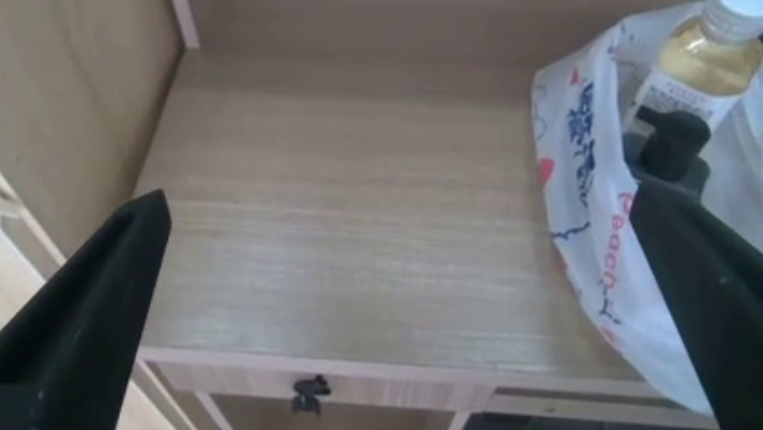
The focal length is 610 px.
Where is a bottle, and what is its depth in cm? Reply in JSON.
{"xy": [711, 57], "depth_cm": 38.9}
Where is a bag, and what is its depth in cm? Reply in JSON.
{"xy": [754, 196], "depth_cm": 46.2}
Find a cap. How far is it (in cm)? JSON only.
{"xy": [738, 11], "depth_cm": 36.5}
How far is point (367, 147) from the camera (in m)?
0.529
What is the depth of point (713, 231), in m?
0.108
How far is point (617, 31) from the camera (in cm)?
47.8
